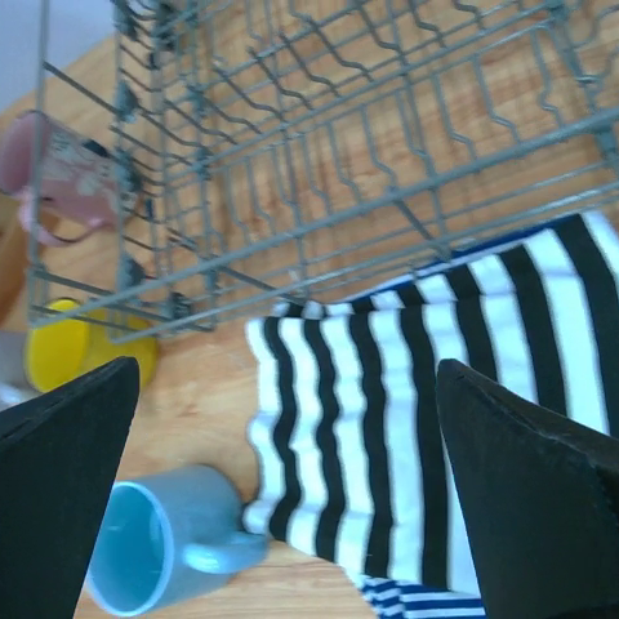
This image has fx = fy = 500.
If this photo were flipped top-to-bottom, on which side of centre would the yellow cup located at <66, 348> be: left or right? left
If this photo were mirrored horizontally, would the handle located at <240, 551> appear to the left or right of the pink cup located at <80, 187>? left
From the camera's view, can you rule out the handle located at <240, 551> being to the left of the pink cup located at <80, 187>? yes
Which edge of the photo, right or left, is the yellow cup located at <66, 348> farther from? right
